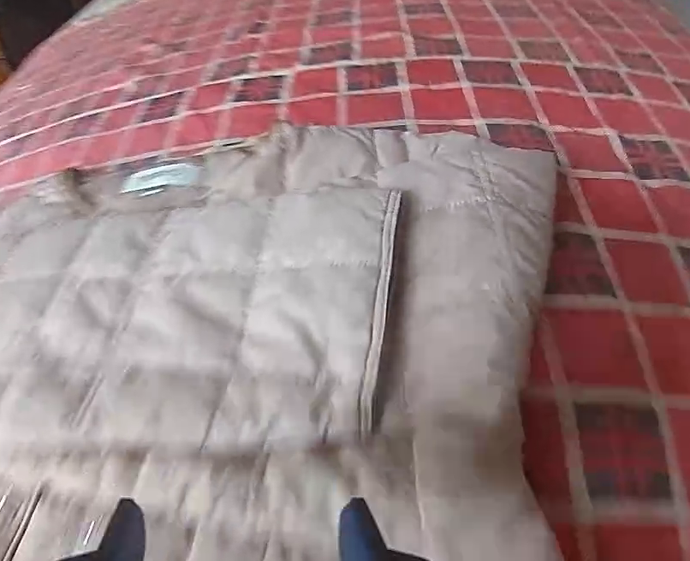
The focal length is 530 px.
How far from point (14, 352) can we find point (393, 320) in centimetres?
19.1

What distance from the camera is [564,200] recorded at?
0.278 metres

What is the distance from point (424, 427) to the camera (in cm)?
17.3

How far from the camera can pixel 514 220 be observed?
8.54 inches

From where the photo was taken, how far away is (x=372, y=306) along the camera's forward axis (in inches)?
8.04

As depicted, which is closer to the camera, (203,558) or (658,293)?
(203,558)

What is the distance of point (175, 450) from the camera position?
197 mm

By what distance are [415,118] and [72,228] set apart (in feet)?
0.770

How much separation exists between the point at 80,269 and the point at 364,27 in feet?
1.186

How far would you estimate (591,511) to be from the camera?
0.170 meters

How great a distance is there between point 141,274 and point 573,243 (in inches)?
8.68

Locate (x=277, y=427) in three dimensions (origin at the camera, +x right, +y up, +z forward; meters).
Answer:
(-0.025, -0.056, 0.195)

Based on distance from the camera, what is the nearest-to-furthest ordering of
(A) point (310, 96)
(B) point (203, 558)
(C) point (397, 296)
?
(B) point (203, 558), (C) point (397, 296), (A) point (310, 96)

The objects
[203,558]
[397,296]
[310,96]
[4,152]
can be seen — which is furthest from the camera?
[4,152]

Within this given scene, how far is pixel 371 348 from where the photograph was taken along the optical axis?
0.638ft

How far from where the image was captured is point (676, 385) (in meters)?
0.198

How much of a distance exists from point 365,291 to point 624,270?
139 mm

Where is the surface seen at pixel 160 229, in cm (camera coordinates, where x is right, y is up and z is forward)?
(-9.7, 3.0, 26.9)

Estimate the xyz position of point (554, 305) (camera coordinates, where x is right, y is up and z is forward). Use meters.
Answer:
(0.098, -0.008, 0.233)

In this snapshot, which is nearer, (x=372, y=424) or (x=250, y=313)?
(x=372, y=424)

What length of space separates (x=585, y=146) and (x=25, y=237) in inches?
14.34

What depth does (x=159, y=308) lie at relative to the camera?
233 mm

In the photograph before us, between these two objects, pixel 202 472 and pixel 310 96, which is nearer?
pixel 202 472
